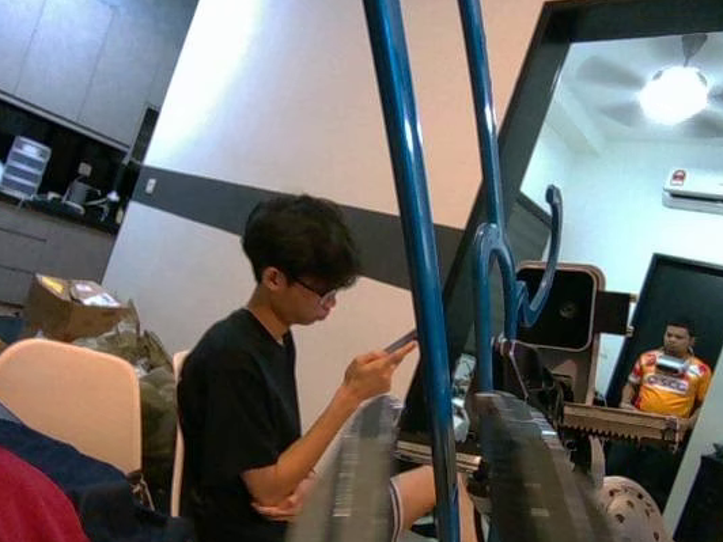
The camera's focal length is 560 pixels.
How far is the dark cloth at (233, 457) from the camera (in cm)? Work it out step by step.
Physical size ≈ 18.2 cm
Edge pixels: (184, 461), (279, 454)
Size in pixels = sqrt((279 - 184)^2 + (461 - 454)^2) = 95 px
Distance = focal length * physical size / size in pixels = 560 * 18.2 / 95 = 107.3 cm
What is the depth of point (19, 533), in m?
0.396
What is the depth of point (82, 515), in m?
0.503
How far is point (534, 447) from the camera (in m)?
0.087
